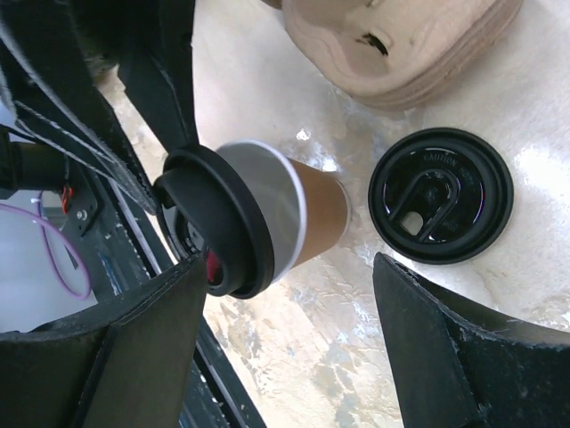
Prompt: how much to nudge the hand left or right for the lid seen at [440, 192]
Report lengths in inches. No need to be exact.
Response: 4 inches right.

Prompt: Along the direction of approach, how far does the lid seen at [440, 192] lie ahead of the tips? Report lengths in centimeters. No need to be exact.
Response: Around 7 centimeters.

